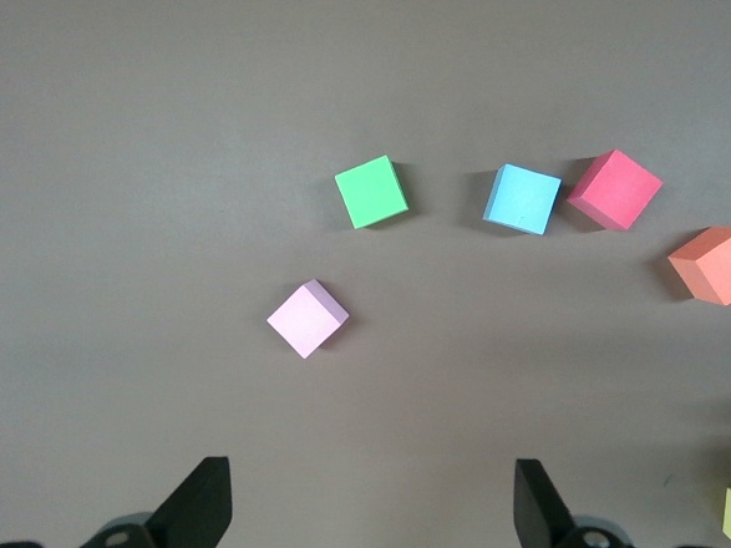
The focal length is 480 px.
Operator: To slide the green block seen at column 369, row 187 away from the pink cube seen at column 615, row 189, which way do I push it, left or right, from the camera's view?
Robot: left
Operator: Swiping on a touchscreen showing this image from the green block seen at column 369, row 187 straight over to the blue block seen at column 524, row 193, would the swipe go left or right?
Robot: right
